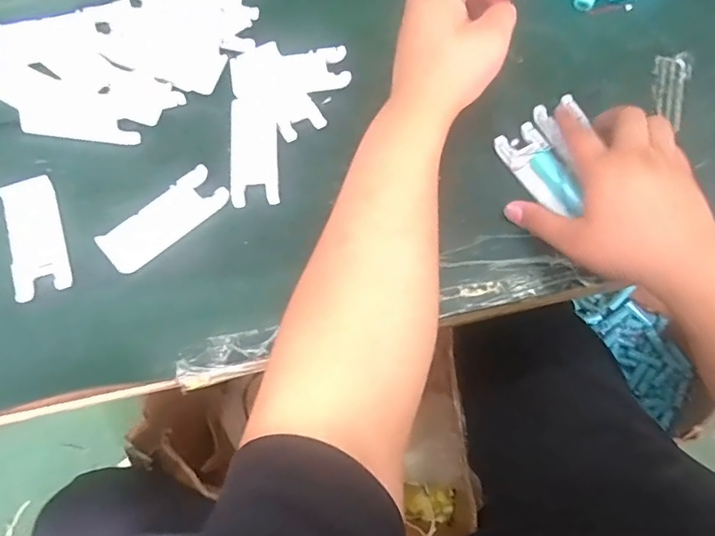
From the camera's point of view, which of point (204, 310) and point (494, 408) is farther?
point (494, 408)

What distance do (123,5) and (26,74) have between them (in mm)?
109

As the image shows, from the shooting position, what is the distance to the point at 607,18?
542mm

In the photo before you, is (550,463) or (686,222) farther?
(550,463)

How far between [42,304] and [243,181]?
0.183 meters

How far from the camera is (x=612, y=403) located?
55.3 centimetres

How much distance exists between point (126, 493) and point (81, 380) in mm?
214

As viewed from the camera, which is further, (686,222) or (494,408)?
(494,408)

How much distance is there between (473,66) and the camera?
1.312 ft

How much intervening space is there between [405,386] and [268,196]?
199 mm

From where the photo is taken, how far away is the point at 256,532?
10.58 inches

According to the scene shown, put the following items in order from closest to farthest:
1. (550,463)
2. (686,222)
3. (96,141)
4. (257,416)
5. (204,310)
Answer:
(257,416) < (686,222) < (204,310) < (96,141) < (550,463)

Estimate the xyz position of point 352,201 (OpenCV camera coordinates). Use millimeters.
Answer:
(-4, -47, 380)

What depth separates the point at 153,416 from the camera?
0.594m

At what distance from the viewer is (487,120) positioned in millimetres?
476

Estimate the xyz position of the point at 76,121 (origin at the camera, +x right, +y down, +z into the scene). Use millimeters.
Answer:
(-246, -128, 473)

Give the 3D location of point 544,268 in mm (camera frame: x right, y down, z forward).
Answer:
(152, 0, 438)

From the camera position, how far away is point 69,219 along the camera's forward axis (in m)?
0.448

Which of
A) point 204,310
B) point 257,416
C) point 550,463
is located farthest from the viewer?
point 550,463

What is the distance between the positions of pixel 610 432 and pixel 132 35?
596 millimetres

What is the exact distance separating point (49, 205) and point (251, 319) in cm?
19.9

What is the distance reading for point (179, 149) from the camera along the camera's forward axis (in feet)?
1.545

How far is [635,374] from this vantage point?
3.389ft
